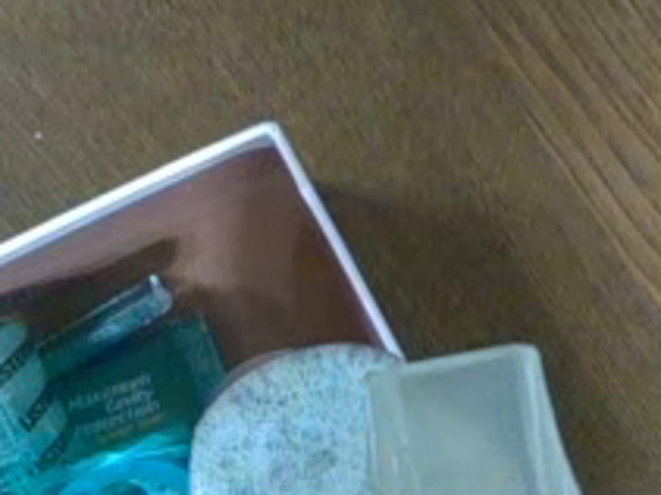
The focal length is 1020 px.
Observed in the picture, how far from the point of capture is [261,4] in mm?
281

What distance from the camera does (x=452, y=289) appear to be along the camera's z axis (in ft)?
0.914

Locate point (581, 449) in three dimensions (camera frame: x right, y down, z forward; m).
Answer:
(0.070, 0.057, 0.277)

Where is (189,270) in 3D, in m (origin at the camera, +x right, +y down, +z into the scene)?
(-0.035, 0.006, 0.274)

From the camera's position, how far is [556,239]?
0.917 feet

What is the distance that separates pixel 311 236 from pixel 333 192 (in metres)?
0.014

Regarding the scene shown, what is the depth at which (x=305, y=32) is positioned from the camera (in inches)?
11.07

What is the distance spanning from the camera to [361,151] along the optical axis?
28.0 cm

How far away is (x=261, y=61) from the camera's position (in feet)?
0.921

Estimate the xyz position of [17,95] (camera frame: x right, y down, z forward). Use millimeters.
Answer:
(-80, -40, 279)

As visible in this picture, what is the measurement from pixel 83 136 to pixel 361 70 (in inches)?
2.97

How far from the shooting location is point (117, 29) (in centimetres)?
28.1

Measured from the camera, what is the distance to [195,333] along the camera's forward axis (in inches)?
10.46

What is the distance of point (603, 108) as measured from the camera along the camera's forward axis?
0.923 ft
